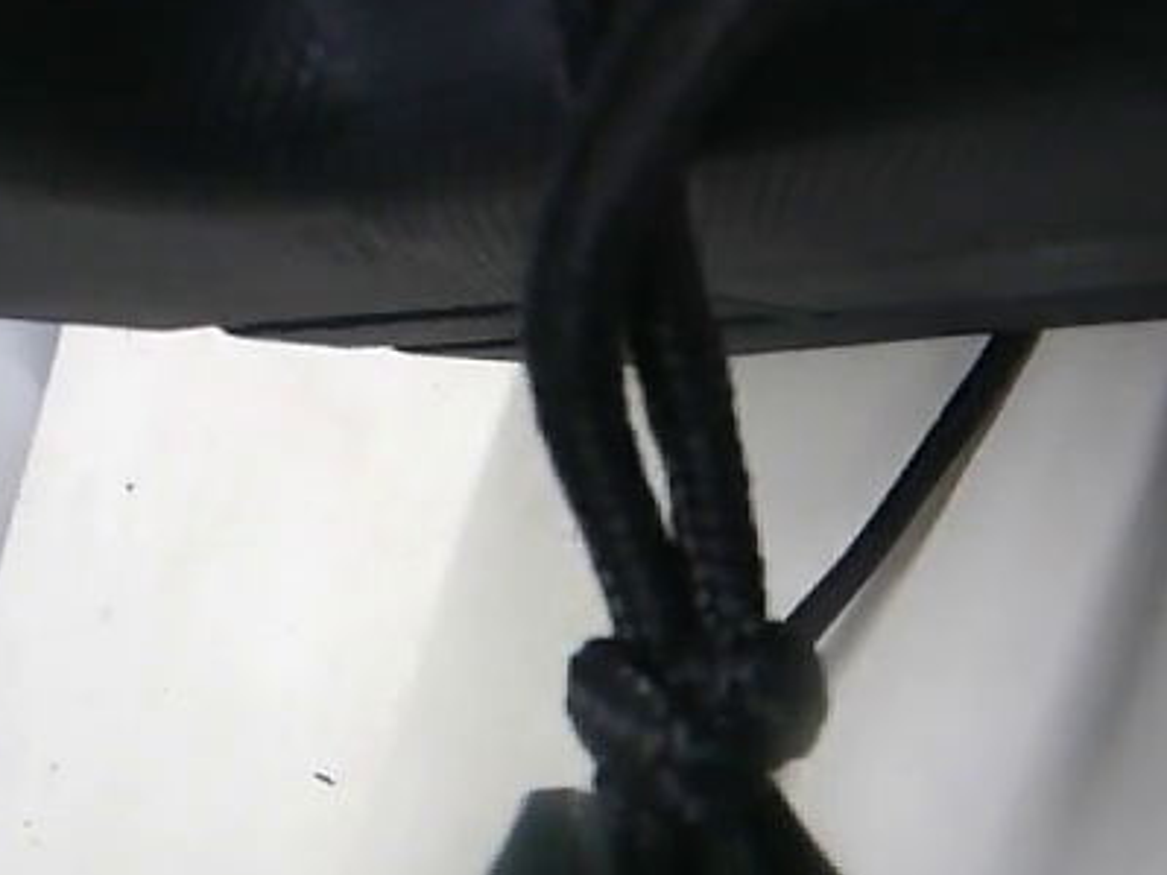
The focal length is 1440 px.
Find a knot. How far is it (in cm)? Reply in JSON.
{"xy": [685, 727], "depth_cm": 11.6}
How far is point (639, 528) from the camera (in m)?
0.119
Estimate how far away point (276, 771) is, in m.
0.331
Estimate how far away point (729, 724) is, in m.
0.116
